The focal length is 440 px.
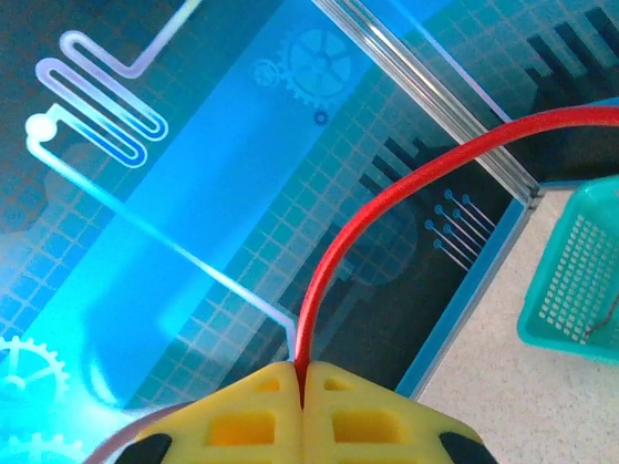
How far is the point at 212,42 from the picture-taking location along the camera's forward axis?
0.694 metres

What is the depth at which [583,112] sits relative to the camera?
8.3 cm

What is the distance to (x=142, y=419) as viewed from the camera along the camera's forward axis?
69.0 centimetres

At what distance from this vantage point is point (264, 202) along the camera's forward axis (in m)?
0.739

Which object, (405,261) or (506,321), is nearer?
(506,321)

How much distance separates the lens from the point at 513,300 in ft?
2.420

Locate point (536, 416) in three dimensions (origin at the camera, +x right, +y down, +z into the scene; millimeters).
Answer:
(302, 247, 585)

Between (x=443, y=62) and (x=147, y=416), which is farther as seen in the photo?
(x=443, y=62)

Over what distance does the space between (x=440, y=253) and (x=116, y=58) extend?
66.7 centimetres

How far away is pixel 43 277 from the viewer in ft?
2.076

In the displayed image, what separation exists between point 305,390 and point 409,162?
0.789 meters

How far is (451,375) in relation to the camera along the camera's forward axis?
74.3cm

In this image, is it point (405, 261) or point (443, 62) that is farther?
point (405, 261)

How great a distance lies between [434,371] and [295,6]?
0.687 metres

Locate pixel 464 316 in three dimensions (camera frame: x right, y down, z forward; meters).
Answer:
(0.286, 0.155, 0.809)

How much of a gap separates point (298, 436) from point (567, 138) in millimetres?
822

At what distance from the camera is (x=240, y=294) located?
73.4 cm

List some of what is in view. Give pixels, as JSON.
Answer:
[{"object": "red cable", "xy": [384, 194]}]
